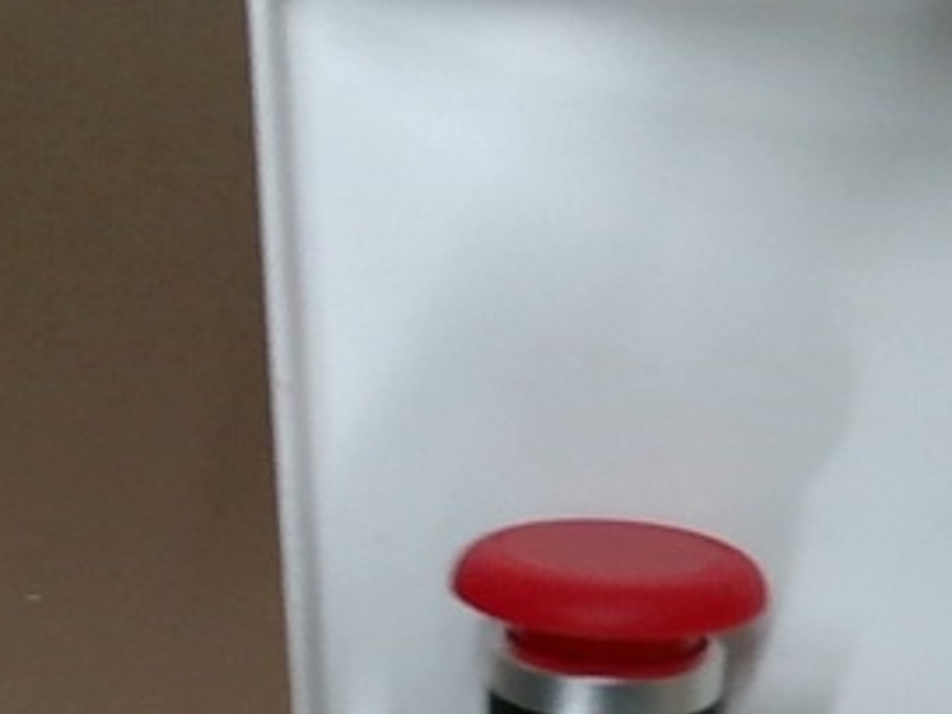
The depth of the red cap is 16cm.
In real life, the red cap is about 4cm long.
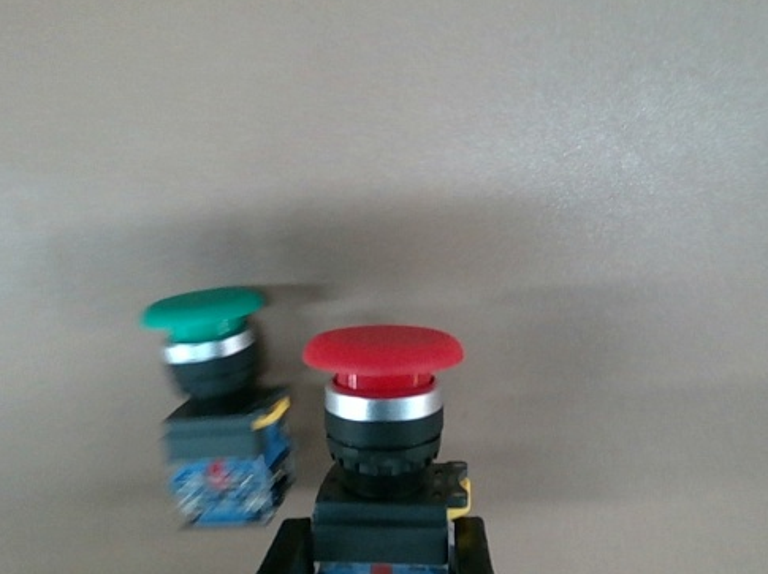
The depth of the red cap is 14cm.
In real life, the green button is about 4cm long.
